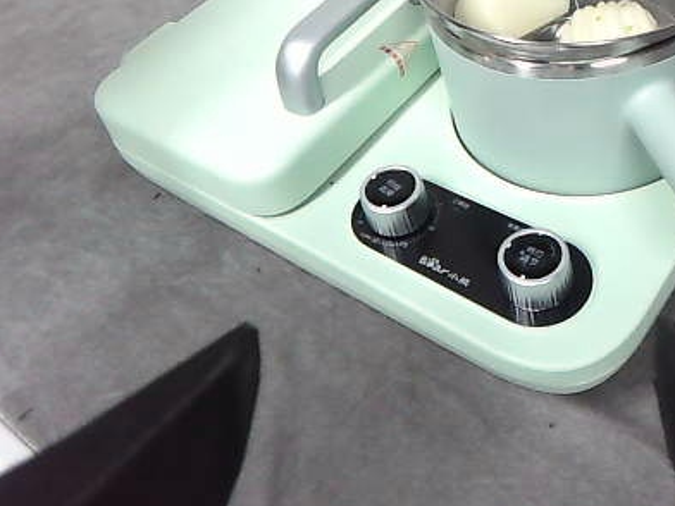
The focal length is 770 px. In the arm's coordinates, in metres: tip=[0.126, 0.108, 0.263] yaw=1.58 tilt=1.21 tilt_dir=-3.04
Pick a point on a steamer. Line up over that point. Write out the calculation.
Steamer: at (579, 112)
Where the gripper would land: below the picture
Offset right in the picture ≈ 0.030 m
Offset up in the picture ≈ 0.204 m
Picture right, in the arm's axes = (cos(yaw), sin(yaw)) = (cos(1.58), sin(1.58)) = (-0.009, 1.000)
Picture up, in the arm's axes = (-sin(yaw), cos(yaw)) = (-1.000, -0.009)
Move = offset right × picture right + offset up × picture up = 0.030 × (-0.009, 1.000) + 0.204 × (-1.000, -0.009) = (-0.204, 0.028) m
New position = tip + move = (0.126, 0.108) + (-0.204, 0.028) = (-0.078, 0.136) m
Length of the move = √((-0.204)² + 0.028²) = 0.206 m
Lined up already (within 0.02 m)? 0.206 ≥ 0.02, so no
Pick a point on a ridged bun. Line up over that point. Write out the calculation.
Ridged bun: at (606, 21)
Where the gripper would land: below the picture
Offset right in the picture ≈ 0.051 m
Offset up in the picture ≈ 0.264 m
Picture right, in the arm's axes = (cos(yaw), sin(yaw)) = (cos(1.58), sin(1.58)) = (-0.009, 1.000)
Picture up, in the arm's axes = (-sin(yaw), cos(yaw)) = (-1.000, -0.009)
Move = offset right × picture right + offset up × picture up = 0.051 × (-0.009, 1.000) + 0.264 × (-1.000, -0.009) = (-0.264, 0.049) m
New position = tip + move = (0.126, 0.108) + (-0.264, 0.049) = (-0.138, 0.157) m
Length of the move = √((-0.264)² + 0.049²) = 0.269 m
Lined up already (within 0.02 m)? 0.269 ≥ 0.02, so no
